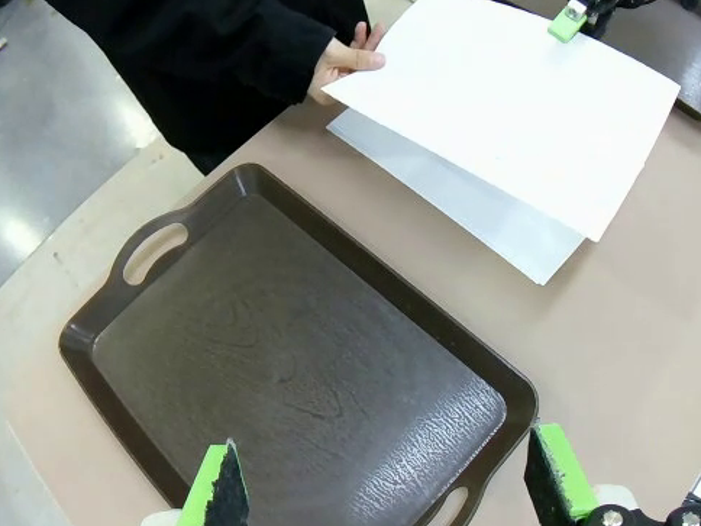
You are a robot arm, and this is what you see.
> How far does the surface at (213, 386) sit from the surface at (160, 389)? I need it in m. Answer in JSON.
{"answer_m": 0.056}
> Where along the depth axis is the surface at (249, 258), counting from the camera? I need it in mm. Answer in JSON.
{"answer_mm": 520}
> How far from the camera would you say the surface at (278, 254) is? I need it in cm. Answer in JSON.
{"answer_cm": 51.9}
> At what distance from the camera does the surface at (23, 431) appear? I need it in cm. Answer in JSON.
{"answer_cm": 46.5}
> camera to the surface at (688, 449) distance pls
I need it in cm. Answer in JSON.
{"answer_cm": 39.3}
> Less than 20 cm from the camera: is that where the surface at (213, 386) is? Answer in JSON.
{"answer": false}
